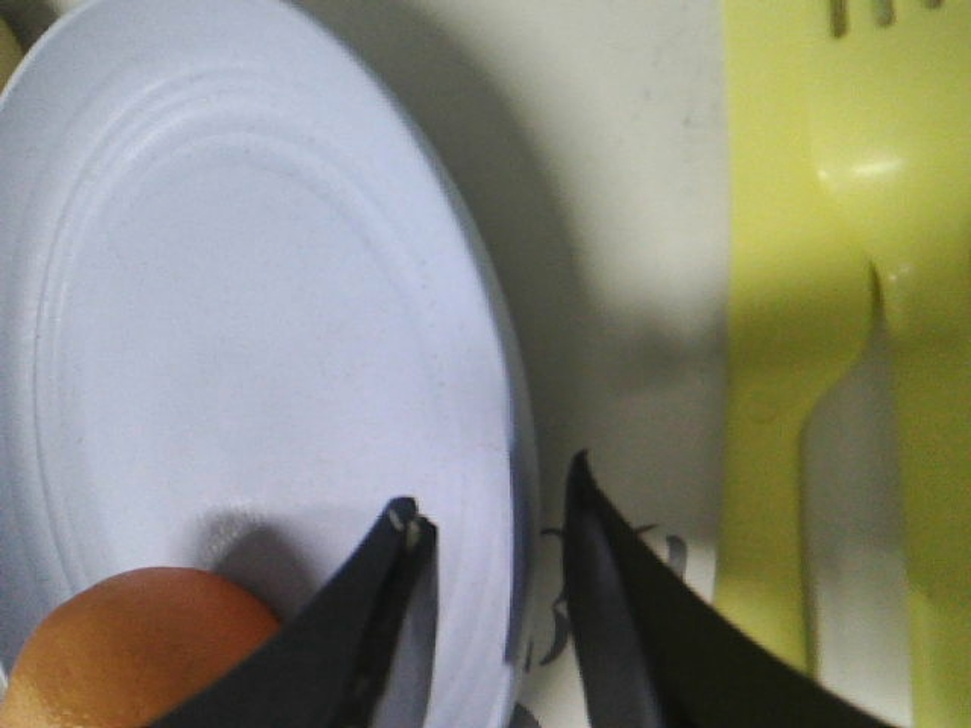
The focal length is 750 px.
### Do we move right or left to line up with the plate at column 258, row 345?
Left!

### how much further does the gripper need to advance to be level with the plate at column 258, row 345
That'd be 8.2 cm.

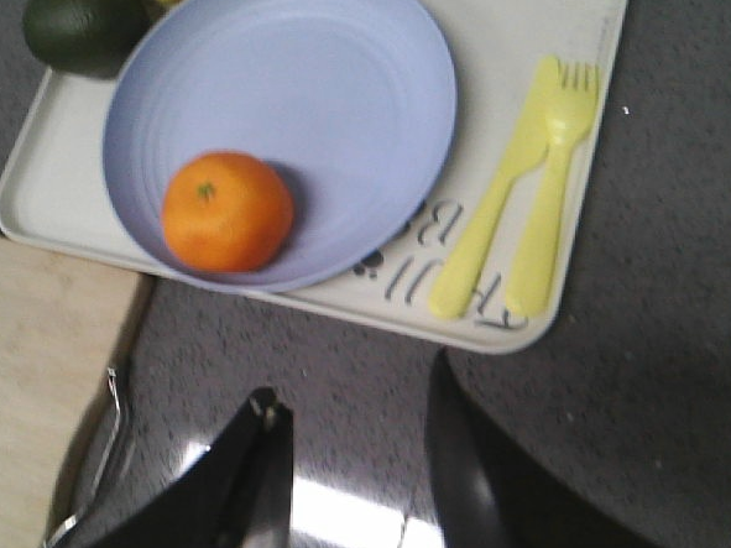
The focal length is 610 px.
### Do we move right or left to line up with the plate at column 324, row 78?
Left!

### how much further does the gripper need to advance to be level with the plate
That'd be 31.4 cm.

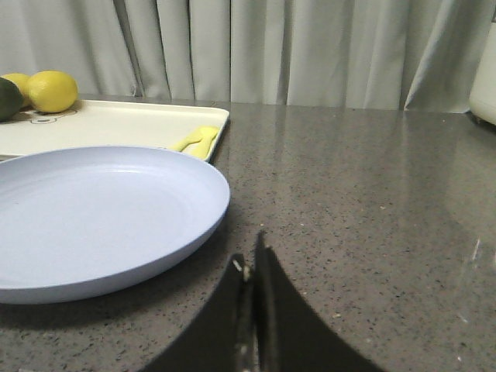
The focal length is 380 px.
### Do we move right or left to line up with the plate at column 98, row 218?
Left!

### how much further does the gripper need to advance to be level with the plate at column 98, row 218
That'd be 18.5 cm.

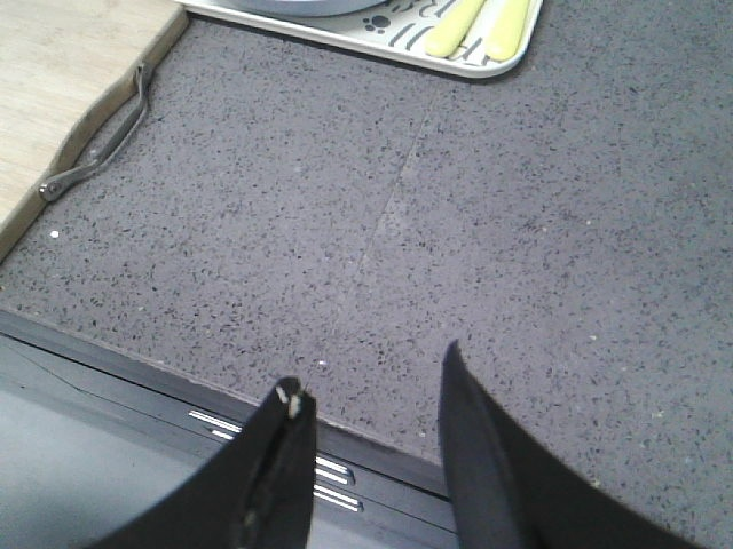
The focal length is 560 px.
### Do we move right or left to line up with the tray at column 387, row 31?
Right!

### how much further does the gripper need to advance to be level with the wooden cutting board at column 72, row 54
That'd be 31.0 cm.

